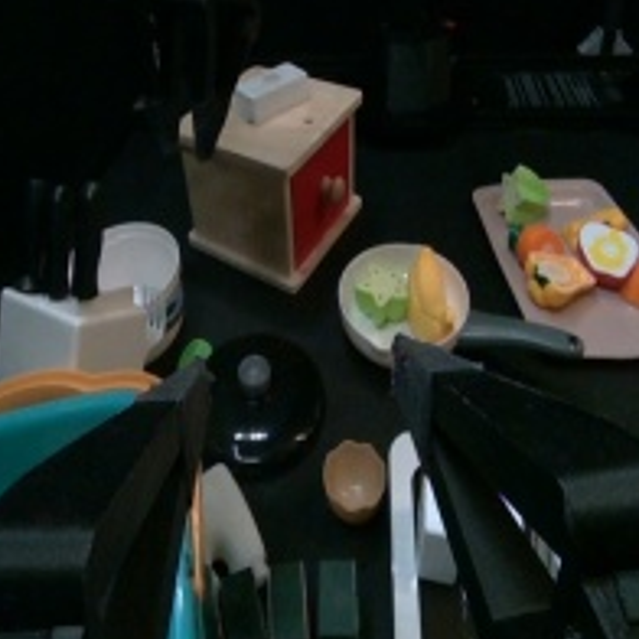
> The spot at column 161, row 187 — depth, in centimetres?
It's about 62.9 cm away.
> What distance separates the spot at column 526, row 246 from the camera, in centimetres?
The camera is 49.9 cm from the spot at column 526, row 246.
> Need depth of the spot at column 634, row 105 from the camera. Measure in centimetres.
Around 68.6 cm.
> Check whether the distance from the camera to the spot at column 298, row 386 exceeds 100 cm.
no
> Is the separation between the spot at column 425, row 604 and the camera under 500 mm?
yes
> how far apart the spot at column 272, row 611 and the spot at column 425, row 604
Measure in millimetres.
roughly 86 mm
